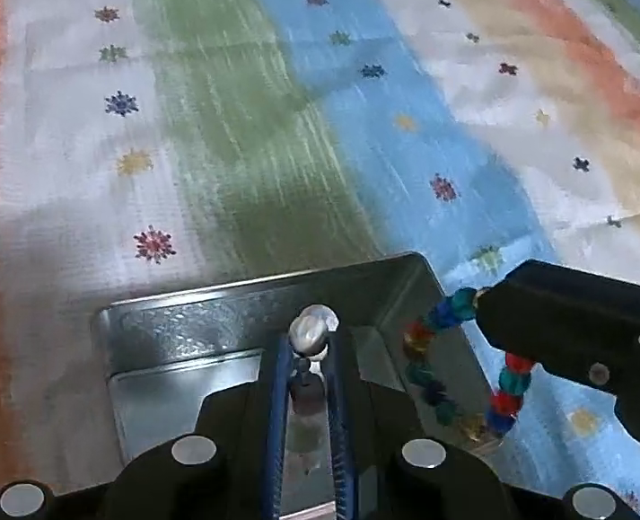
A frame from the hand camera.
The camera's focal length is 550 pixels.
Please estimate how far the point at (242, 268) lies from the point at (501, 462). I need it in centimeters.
About 17.2 cm apart.
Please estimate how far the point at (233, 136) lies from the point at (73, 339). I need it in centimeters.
About 16.7 cm apart.
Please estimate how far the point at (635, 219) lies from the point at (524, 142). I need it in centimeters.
About 11.3 cm apart.
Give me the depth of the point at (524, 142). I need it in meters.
I'd say 0.407 m.
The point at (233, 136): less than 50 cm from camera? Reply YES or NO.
YES
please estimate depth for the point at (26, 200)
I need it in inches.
Its depth is about 11.0 in.
